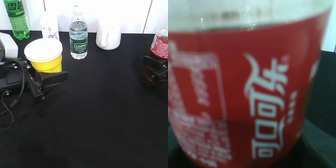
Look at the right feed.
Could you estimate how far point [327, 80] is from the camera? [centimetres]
23.2 centimetres
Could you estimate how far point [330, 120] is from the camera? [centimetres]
18.3 centimetres
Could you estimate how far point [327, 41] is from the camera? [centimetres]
31.6 centimetres
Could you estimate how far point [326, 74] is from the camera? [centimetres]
24.5 centimetres
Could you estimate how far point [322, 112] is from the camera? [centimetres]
19.2 centimetres
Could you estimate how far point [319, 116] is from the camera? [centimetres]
18.7 centimetres
